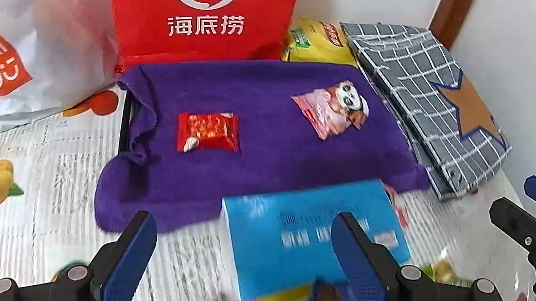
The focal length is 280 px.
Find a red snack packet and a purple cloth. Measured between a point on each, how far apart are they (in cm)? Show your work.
Red snack packet: pixel (217, 132), depth ≈ 30.5 cm
Purple cloth: pixel (283, 155), depth ≈ 32.3 cm
Difference in the image plane ≈ 7.9 cm
Depth difference = 32.3 - 30.5 = 1.8 cm
Straight-line distance = sqrt(difference in the image plane^2 + depth difference^2) = sqrt(7.9^2 + 1.8^2) = 8.1 cm
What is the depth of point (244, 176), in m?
0.299
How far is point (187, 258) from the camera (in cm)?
24.0
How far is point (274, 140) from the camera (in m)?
0.335
